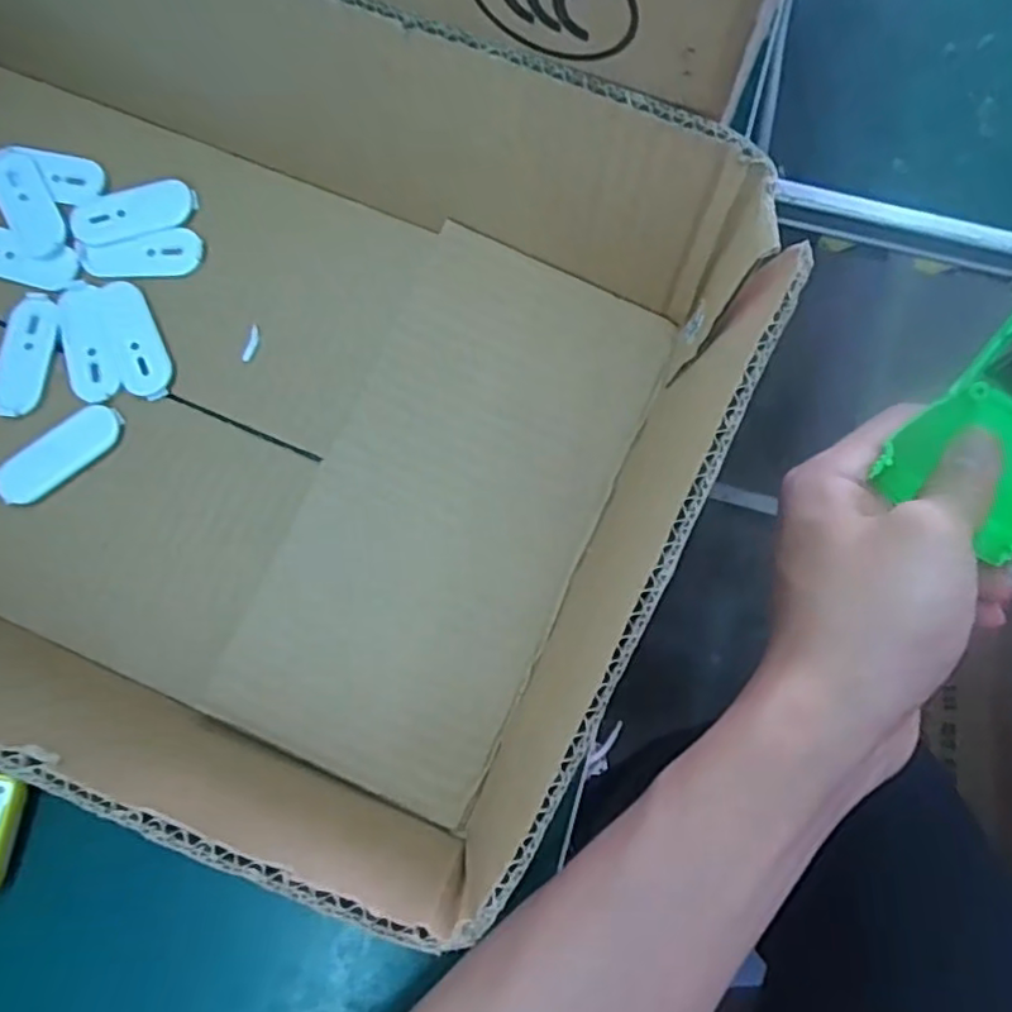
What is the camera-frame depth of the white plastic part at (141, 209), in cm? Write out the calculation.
Opposite edges: (70, 228), (196, 197)
Actual size parallel to the image plane ≈ 5.1 cm
Apparent size = sqrt((196 - 70)^2 + (228 - 197)^2) = 130 px
Focal length ≈ 770 px
Distance from the camera = focal length * actual size / apparent size = 770 * 5.1 / 130 = 30.2 cm
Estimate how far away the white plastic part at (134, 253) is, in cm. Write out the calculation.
Opposite edges: (85, 271), (204, 247)
Actual size parallel to the image plane ≈ 4.8 cm
Apparent size = sqrt((204 - 85)^2 + (271 - 247)^2) = 121 px
Distance from the camera = focal length * actual size / apparent size = 770 * 4.8 / 121 = 30.5 cm
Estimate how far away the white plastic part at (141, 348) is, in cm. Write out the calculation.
Opposite edges: (118, 282), (153, 399)
Actual size parallel to the image plane ≈ 4.8 cm
Apparent size = sqrt((153 - 118)^2 + (399 - 282)^2) = 122 px
Distance from the camera = focal length * actual size / apparent size = 770 * 4.8 / 122 = 30.3 cm
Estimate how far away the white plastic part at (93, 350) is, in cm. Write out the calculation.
Opposite edges: (74, 286), (100, 403)
Actual size parallel to the image plane ≈ 4.6 cm
Apparent size = sqrt((100 - 74)^2 + (403 - 286)^2) = 120 px
Distance from the camera = focal length * actual size / apparent size = 770 * 4.6 / 120 = 29.5 cm
